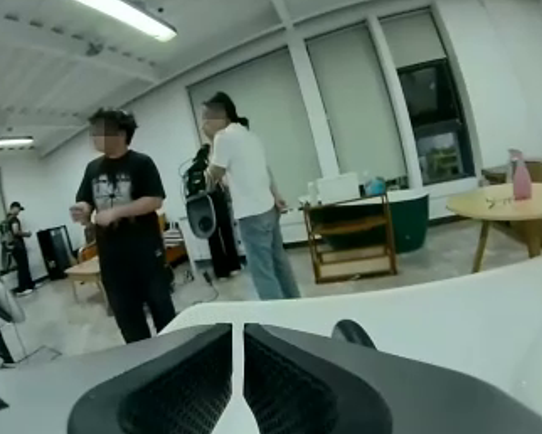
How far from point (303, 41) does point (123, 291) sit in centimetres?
318.0

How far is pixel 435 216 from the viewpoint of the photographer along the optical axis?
274.8 centimetres

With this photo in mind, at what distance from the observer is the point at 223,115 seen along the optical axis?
1.422 metres

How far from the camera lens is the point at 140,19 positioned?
153.1cm

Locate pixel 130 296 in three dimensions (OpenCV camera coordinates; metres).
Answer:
(-0.685, 0.407, 1.126)

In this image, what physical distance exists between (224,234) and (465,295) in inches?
91.84

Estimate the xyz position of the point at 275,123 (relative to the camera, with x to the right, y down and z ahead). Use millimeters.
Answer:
(67, -1166, 3071)

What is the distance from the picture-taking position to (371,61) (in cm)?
265.8

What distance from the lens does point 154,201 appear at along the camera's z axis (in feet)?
3.764

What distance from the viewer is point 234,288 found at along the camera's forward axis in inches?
94.56

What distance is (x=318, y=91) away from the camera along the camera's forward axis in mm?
2813

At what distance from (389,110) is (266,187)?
2.178 metres

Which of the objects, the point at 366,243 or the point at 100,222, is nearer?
the point at 100,222

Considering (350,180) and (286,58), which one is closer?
(350,180)

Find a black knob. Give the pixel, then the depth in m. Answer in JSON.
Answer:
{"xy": [354, 335], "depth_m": 0.251}

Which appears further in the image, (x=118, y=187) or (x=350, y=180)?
(x=350, y=180)

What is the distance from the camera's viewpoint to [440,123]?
2664 mm

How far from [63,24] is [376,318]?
3028 mm
